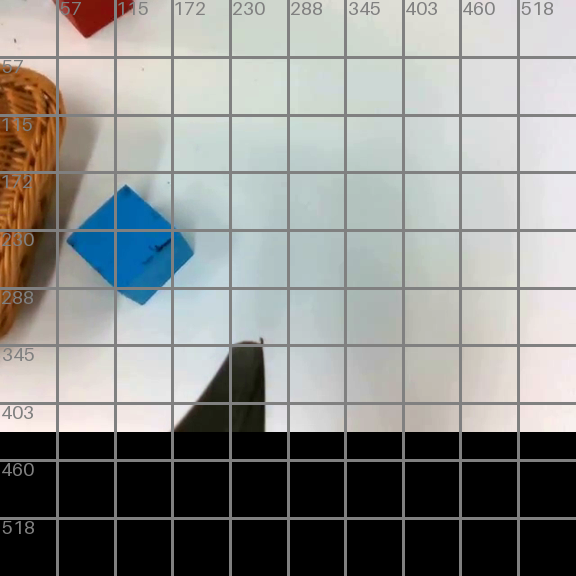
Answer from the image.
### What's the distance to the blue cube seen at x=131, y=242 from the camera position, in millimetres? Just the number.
327

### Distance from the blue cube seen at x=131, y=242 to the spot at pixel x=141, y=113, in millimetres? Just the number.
128

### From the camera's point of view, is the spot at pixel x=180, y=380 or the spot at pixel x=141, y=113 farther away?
spot at pixel x=141, y=113

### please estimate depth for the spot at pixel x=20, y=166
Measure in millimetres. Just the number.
388

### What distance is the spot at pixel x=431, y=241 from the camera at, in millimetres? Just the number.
375

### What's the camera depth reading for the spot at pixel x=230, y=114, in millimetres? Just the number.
409

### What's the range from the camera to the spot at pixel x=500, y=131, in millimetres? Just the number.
399

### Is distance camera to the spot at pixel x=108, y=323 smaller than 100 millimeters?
no

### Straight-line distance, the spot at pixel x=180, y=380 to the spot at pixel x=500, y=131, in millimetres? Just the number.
281

